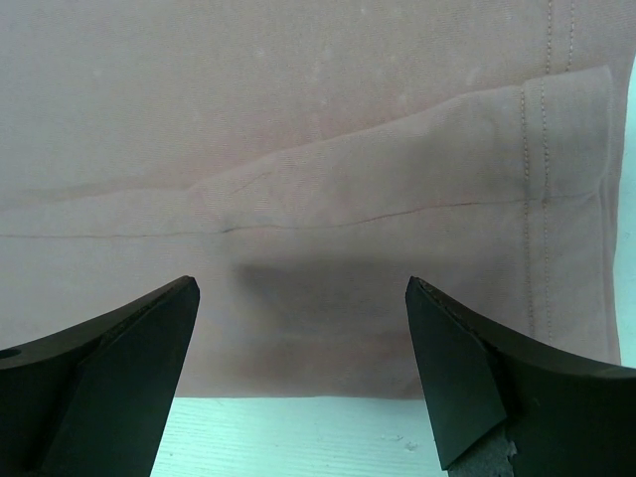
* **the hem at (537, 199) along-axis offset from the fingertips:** 26 mm
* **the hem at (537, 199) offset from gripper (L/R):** right: 90 mm
